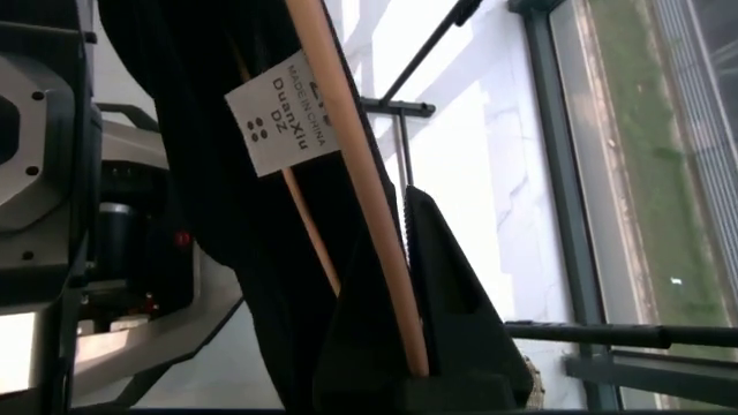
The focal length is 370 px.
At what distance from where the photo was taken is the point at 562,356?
48.69 inches

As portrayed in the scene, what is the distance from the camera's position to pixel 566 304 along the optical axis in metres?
1.290

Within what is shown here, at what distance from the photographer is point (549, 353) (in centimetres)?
122.9

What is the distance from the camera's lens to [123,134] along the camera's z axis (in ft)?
2.503

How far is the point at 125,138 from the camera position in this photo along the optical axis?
0.757 meters

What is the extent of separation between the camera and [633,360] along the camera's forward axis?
1080 millimetres

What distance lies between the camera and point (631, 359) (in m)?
1.088

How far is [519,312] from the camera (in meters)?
1.227

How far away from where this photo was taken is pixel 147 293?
754 millimetres
